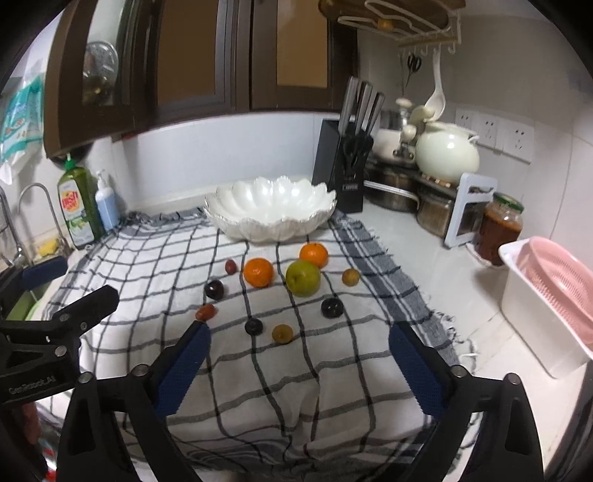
Query: distance camera pixel (375, 101)
[millimeters]
Result: roughly 375 mm
Query: distance camera pixel (322, 352)
[millimeters]
Result: roughly 235 mm
Query: distance camera pixel (307, 451)
[millimeters]
Result: roughly 144 mm
Query: distance camera pixel (335, 172)
[millimeters]
Result: roughly 501 mm
